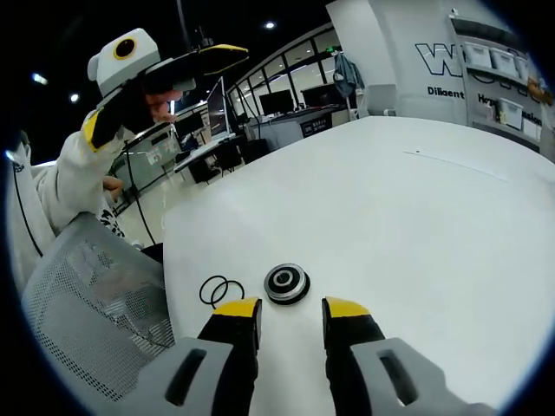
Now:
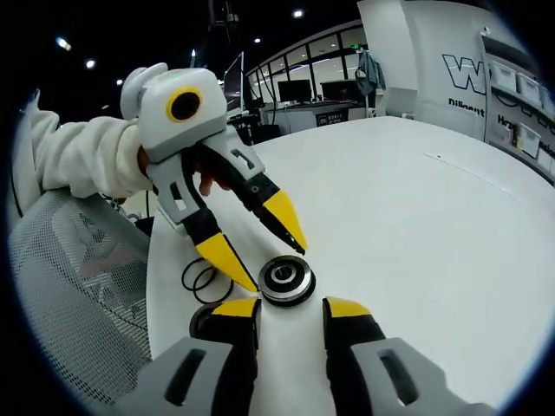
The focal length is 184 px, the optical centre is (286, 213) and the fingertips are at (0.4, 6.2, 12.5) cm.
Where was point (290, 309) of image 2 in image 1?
[290, 308]
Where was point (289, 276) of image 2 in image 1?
[287, 280]
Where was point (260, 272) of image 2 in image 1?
[265, 279]
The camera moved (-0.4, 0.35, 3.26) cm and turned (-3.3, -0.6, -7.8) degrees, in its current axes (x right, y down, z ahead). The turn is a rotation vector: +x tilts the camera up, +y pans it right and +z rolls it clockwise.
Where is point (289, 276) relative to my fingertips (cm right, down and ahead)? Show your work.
Same point in image 1: (287, 280)
Lens distortion: small
Corrected for the turn = (287, 280) rotated by (3.3, 0.6, 7.8) degrees = (281, 268)
Disparity in x = 281 - 289 = -8 px, too small to triangulate
Depth: about 13.3 cm
Right of the camera: about 0.2 cm
Down from the camera: about 4.8 cm
From the fingertips = (right, down, depth) - fingertips = (0.2, 4.8, 13.3) - (0.4, 6.2, 12.5) = (-0.2, -1.4, 0.8) cm
Between the fingers? maybe
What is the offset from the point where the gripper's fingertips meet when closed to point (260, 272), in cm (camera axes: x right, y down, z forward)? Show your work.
Same point in image 1: (265, 279)
Lens distortion: small
Corrected for the turn = (265, 279) rotated by (3.3, 0.6, 7.8) degrees = (259, 264)
Disparity in y = 264 - 272 = -8 px, too small to triangulate
Depth: about 14.1 cm
Right of the camera: about -2.0 cm
Down from the camera: about 4.7 cm
From the fingertips = (right, down, depth) - fingertips = (-2.0, 4.7, 14.1) - (0.4, 6.2, 12.5) = (-2.4, -1.5, 1.6) cm
Between the fingers? no
